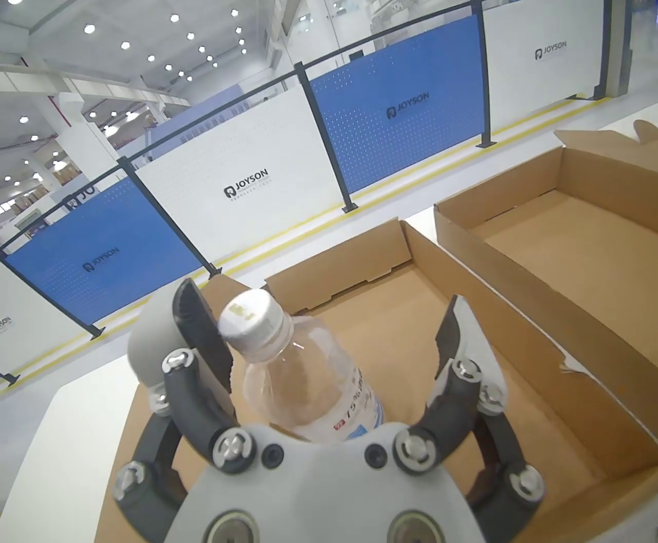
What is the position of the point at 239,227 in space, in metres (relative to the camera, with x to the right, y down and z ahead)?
(-0.800, -0.522, 2.308)

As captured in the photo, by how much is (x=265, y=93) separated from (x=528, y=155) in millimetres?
2157

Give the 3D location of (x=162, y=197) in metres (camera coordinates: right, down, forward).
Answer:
(-1.335, -0.698, 1.972)

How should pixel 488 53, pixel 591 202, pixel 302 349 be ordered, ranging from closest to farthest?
pixel 302 349
pixel 591 202
pixel 488 53

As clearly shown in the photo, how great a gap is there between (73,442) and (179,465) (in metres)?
0.285

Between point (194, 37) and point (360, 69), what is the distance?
7.588 feet

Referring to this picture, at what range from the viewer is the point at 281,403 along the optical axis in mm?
133

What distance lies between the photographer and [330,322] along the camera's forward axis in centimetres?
33.4

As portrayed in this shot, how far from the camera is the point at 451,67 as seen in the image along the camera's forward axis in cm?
186.4

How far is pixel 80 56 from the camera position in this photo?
7.794ft

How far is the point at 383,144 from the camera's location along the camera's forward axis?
2.150 metres

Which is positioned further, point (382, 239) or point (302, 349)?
point (382, 239)

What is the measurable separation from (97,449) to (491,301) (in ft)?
1.773

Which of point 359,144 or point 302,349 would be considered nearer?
point 302,349

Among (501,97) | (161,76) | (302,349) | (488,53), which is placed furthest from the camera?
(161,76)

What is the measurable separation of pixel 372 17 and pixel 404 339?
3.373 meters

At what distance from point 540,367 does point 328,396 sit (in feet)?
0.565

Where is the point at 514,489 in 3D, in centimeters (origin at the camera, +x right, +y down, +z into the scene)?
(5.0, 5.4, 5.8)

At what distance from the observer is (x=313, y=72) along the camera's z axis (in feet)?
5.934

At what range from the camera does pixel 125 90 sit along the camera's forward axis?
8.855 ft

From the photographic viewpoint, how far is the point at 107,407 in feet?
1.247

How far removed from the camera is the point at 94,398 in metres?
0.407

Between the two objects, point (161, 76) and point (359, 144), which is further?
point (161, 76)
